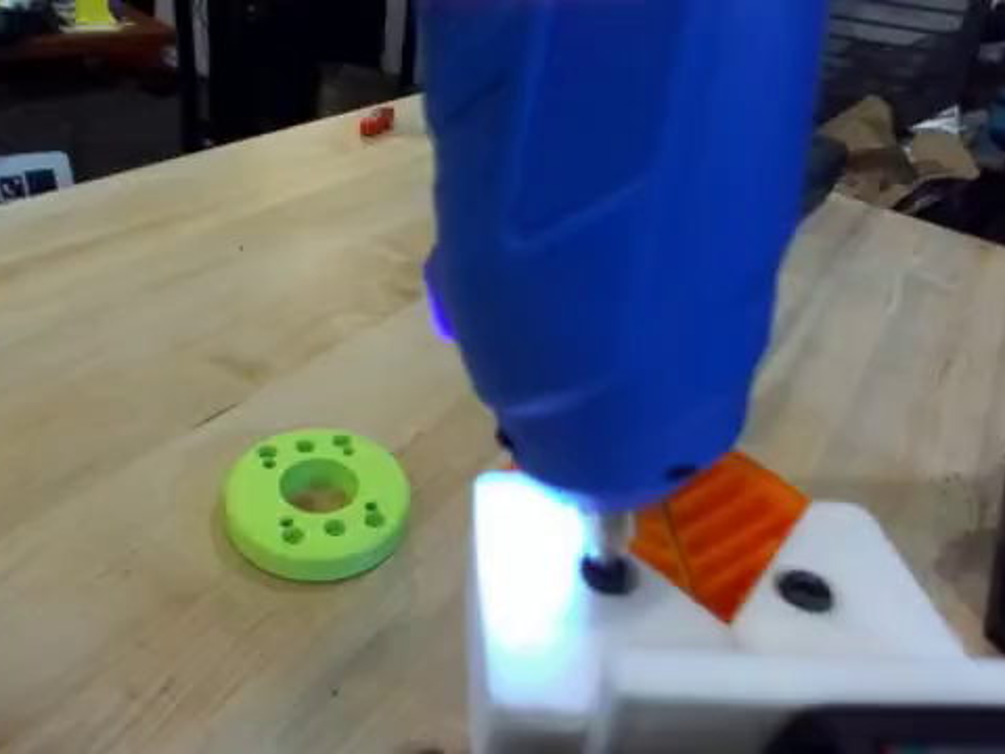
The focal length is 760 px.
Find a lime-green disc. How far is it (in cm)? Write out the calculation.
Position in the image: (315, 503)
Edges: (225, 505), (409, 505)
Apparent size = 409 - 225 = 184 px
True size ≈ 8.6 cm
Depth = focal length · true size / apparent size = 760 · 8.6 / 184 = 35.5 cm
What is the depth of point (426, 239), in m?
0.649
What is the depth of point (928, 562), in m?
0.408
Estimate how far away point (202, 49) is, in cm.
280.5
